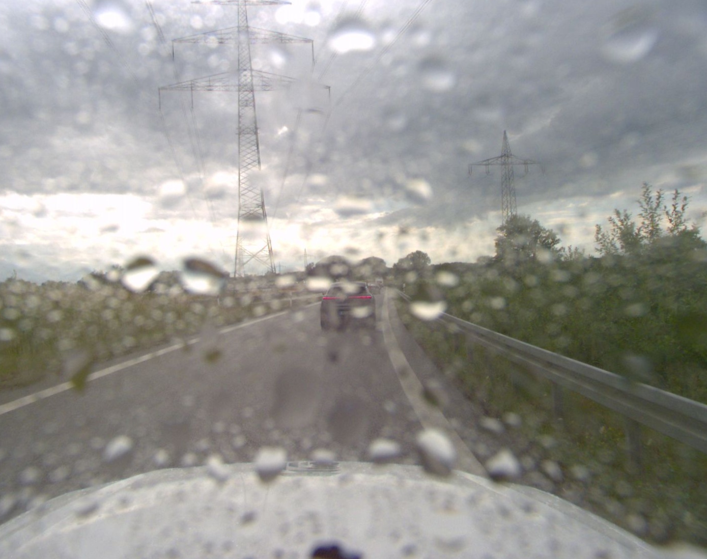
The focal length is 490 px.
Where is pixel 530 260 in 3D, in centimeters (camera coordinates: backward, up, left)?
(-2173, 78, -714)

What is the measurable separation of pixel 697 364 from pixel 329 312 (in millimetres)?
9227

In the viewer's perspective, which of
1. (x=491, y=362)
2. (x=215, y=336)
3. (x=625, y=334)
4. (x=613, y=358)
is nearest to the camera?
(x=613, y=358)

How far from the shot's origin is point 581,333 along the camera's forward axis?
1053 centimetres

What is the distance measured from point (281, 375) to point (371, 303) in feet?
23.7

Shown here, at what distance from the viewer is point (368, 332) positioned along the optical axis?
14.9 m

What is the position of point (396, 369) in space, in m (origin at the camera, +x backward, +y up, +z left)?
(-8.54, -1.51, -0.65)

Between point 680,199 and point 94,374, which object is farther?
point 680,199

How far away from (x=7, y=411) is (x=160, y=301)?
15.4 metres

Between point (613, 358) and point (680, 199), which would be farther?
point (680, 199)

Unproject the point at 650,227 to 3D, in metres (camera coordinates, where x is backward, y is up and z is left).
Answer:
(-11.48, 1.09, -6.22)

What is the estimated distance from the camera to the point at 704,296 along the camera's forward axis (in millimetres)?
6080

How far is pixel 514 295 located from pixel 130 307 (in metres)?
14.4

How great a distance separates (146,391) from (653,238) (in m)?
10.9

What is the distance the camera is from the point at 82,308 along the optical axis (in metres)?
16.1

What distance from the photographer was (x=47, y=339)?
12.9 meters

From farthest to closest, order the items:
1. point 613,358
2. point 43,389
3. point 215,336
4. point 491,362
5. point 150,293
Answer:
point 150,293 → point 215,336 → point 491,362 → point 613,358 → point 43,389

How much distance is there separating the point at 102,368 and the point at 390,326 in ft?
33.3

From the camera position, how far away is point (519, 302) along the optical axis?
16903 millimetres

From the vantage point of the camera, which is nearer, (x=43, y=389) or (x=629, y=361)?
(x=43, y=389)

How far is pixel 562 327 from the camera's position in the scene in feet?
35.6

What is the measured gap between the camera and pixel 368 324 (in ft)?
49.0

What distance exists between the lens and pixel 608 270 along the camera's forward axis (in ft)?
41.9
